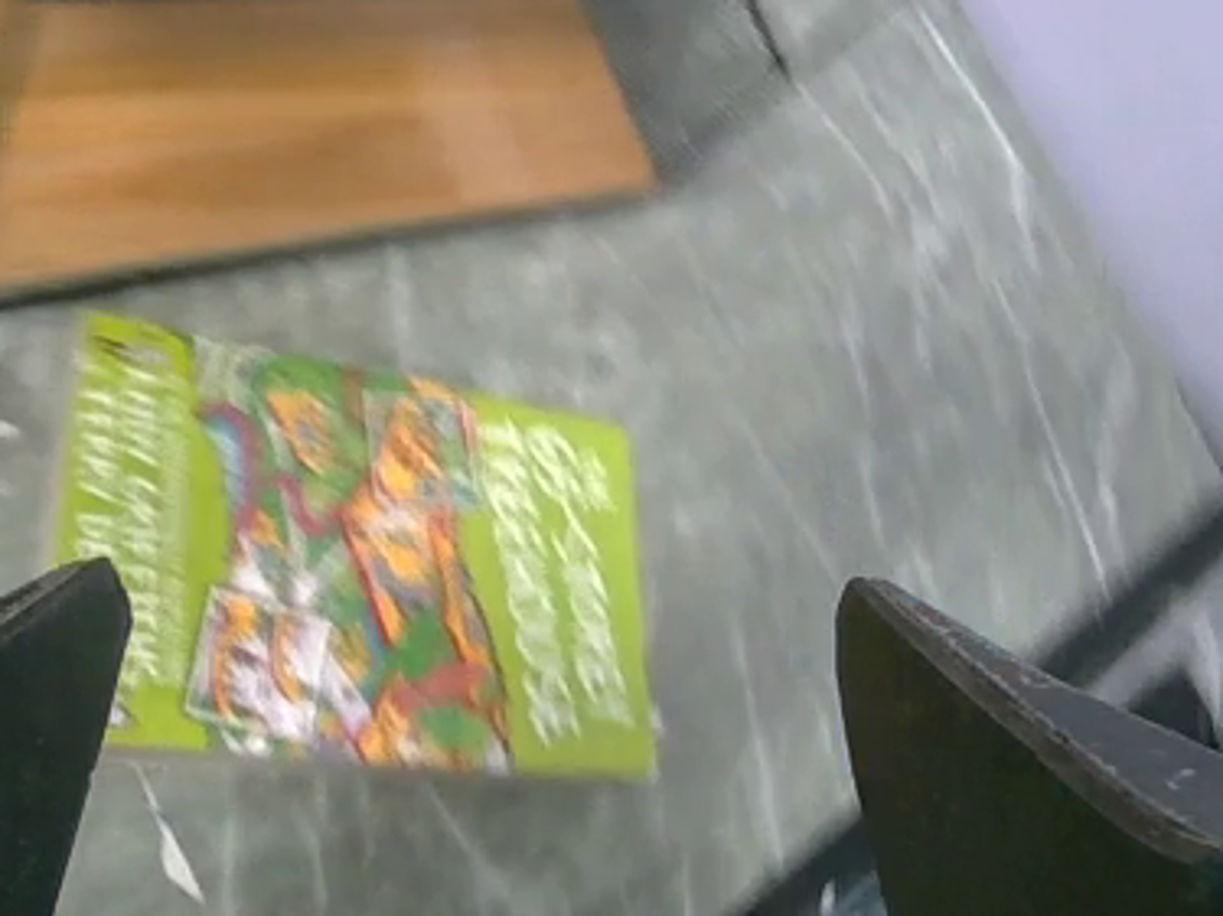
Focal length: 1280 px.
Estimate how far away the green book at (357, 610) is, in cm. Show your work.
Actual size ≈ 12.8 cm
Opposite edges: (346, 760), (377, 373)
Apparent size = √((377 − 346)² + (760 − 373)²) = 388 px
Depth = focal length × actual size ÷ apparent size = 1280 × 12.8 ÷ 388 = 42.2 cm
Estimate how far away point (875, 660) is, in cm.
13.2
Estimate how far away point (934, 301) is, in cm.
63.2
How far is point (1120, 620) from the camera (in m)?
0.626
